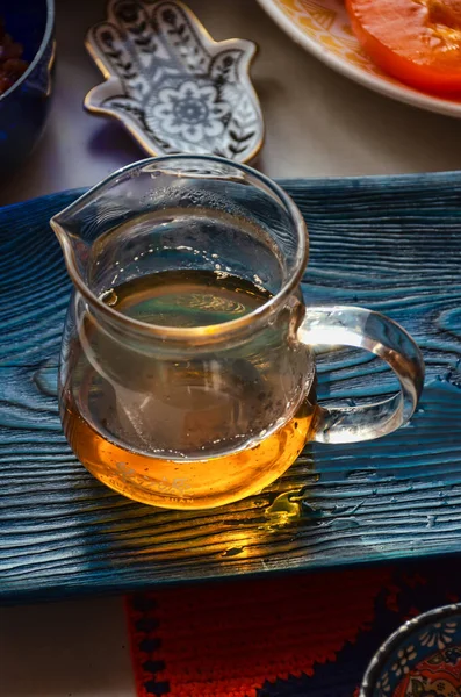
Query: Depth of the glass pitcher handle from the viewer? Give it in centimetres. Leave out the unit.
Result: 43.4
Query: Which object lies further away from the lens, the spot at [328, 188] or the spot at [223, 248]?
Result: spot at [328, 188]
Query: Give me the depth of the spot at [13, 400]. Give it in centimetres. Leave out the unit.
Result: 50.6
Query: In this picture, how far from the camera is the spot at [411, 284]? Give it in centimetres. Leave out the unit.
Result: 55.1
